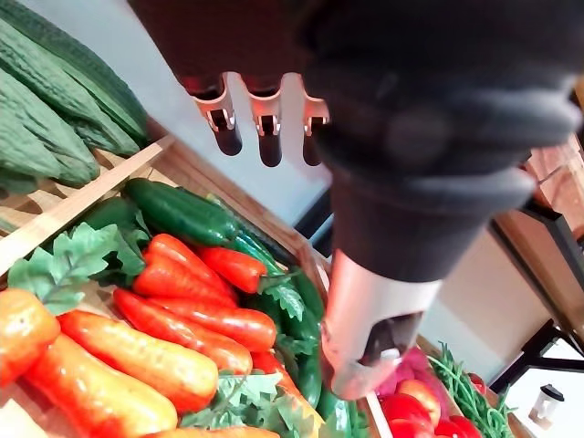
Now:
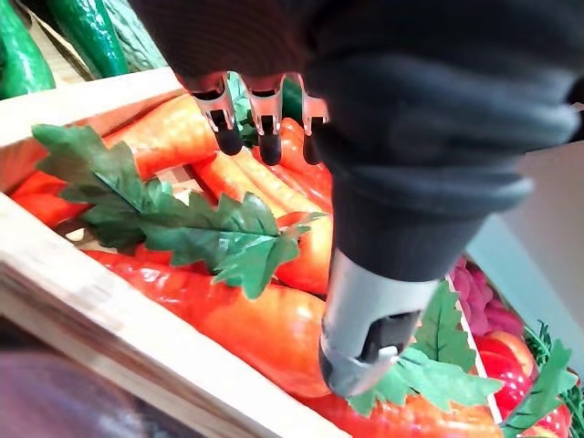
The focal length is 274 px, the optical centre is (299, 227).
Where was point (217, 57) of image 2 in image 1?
on the gripper
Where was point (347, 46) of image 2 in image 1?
on the gripper
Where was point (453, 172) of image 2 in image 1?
on the gripper
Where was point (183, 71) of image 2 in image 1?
on the gripper
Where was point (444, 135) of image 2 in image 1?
on the gripper
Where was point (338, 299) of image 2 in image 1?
on the gripper
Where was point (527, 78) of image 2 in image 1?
on the gripper
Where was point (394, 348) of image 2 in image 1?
on the gripper
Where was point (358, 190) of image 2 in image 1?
on the gripper
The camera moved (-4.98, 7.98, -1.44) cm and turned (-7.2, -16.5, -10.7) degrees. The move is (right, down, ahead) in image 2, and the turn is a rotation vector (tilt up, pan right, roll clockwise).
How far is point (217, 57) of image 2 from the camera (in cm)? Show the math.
In image 1: it moves with the camera, so can't triangulate
Estimated depth ≈ 7.2 cm
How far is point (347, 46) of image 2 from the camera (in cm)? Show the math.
In image 1: it moves with the camera, so can't triangulate
Estimated depth ≈ 4.6 cm
